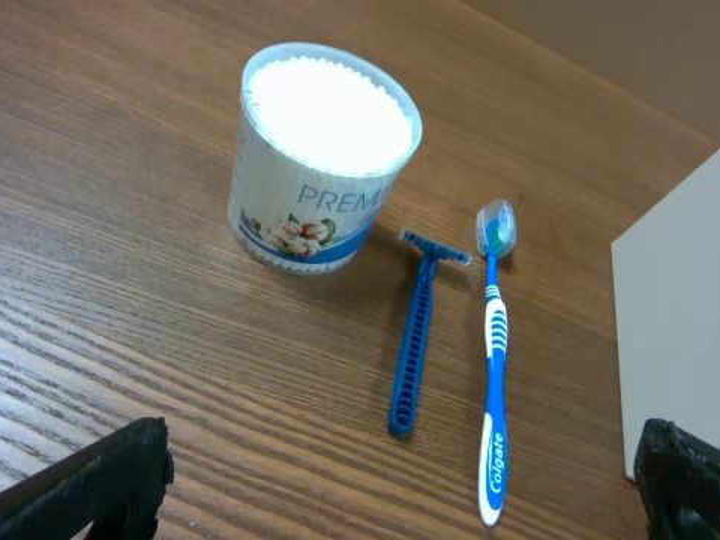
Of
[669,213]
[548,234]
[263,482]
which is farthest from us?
[548,234]

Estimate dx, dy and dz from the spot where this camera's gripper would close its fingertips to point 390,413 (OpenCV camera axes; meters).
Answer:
(0.006, 0.031, 0.126)

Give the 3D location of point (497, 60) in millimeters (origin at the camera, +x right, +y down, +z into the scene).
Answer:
(139, -211, 480)

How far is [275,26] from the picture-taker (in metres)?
0.384

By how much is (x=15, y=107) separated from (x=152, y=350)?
154 millimetres

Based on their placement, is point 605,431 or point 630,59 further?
point 630,59

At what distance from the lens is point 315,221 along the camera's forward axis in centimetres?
22.2

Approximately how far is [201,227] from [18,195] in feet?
0.257

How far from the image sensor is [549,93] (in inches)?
18.74

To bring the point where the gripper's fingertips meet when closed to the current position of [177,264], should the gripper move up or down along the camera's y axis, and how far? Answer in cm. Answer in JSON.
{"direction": "up", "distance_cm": 3.6}

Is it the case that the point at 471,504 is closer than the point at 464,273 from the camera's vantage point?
Yes

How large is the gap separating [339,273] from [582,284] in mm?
175

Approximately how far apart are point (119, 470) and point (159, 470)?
14 millimetres

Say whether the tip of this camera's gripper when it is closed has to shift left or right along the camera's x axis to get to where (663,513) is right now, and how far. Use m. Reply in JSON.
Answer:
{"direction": "right", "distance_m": 0.046}

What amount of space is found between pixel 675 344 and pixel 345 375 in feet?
0.590

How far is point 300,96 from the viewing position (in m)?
0.213

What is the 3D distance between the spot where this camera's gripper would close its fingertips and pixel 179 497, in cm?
12.6

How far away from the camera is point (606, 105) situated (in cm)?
50.5

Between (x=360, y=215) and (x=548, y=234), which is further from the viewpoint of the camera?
(x=548, y=234)

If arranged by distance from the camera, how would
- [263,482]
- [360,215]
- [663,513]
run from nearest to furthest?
[663,513] → [263,482] → [360,215]

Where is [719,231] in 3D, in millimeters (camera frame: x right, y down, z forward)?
(199, -21, 250)

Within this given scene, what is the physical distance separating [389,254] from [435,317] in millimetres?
46

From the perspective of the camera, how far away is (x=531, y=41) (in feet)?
1.769

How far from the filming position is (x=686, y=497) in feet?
0.244

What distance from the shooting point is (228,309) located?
23.3cm

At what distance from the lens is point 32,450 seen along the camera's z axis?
0.592 ft

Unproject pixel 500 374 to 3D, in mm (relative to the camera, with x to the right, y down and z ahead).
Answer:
(72, 53, 243)
